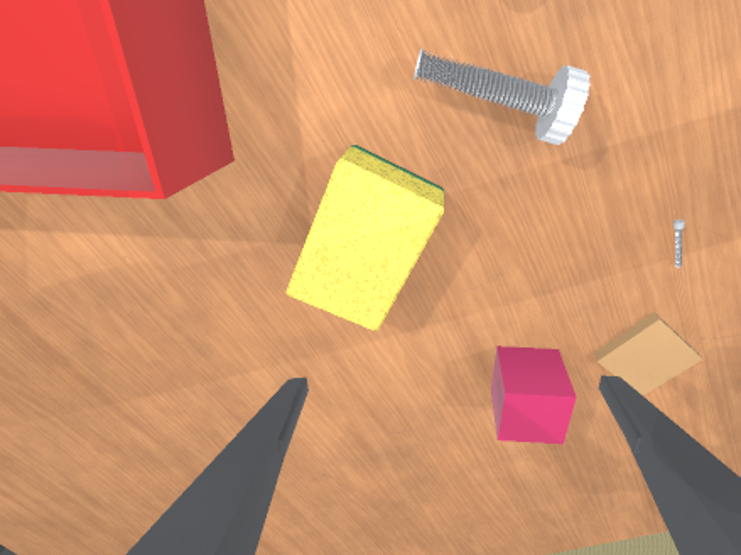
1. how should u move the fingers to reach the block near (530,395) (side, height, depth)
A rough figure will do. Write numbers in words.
right six centimetres, down ten centimetres, forward nine centimetres
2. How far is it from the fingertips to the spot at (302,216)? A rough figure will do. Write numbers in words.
seventeen centimetres
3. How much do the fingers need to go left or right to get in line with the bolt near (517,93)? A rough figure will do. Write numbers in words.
right four centimetres
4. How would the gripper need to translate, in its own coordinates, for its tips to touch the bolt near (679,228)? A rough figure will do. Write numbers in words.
right fifteen centimetres, up one centimetre, forward thirteen centimetres
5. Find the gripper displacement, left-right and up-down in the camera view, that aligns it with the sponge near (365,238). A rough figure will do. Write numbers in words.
left four centimetres, up one centimetre
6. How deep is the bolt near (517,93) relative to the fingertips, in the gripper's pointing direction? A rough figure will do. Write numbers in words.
eleven centimetres
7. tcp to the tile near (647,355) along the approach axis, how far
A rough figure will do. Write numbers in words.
thirteen centimetres
